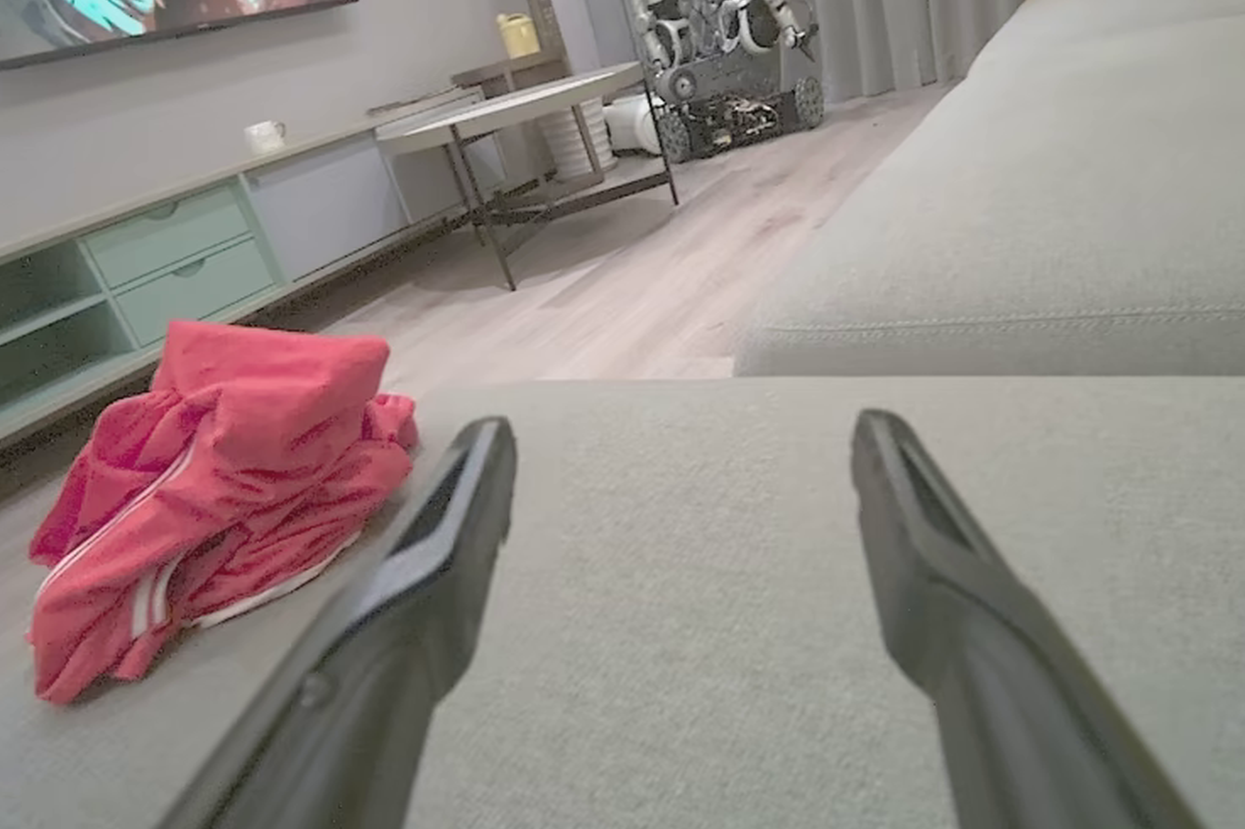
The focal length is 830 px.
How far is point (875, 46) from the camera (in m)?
3.553
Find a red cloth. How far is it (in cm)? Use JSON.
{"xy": [237, 471], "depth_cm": 38.0}
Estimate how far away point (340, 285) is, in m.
2.866
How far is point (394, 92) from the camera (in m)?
3.023
